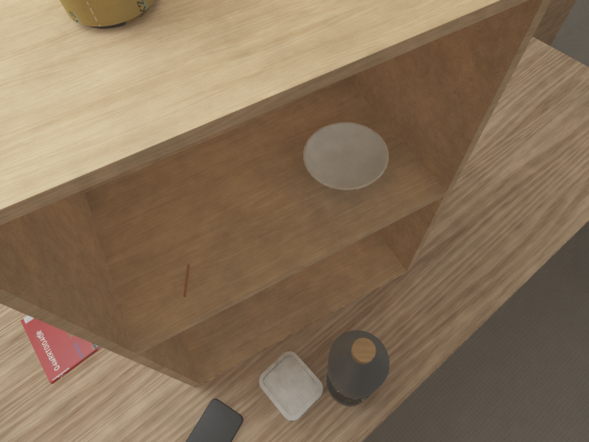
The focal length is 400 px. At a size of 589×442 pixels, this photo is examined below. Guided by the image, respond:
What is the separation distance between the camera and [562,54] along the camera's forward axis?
1182mm

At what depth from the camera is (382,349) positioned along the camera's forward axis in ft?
1.85

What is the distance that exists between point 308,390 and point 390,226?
36.9cm

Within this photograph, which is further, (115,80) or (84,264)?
(84,264)

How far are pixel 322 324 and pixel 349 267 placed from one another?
0.14 meters

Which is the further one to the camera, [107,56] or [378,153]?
[378,153]

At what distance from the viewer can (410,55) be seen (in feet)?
1.73

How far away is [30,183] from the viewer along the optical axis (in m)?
0.25

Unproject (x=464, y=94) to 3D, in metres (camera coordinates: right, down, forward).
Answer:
(0.201, -0.149, 0.468)

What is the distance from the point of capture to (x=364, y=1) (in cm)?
31.9

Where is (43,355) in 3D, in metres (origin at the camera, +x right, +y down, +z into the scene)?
(-0.524, 0.280, 0.824)

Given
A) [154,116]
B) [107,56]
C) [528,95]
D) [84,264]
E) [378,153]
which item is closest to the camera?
[154,116]

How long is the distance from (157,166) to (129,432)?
1.678ft

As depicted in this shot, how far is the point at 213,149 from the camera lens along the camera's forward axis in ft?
2.16

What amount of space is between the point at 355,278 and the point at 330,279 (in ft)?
0.18

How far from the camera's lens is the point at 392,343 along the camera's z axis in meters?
0.81

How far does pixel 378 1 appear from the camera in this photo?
318 millimetres
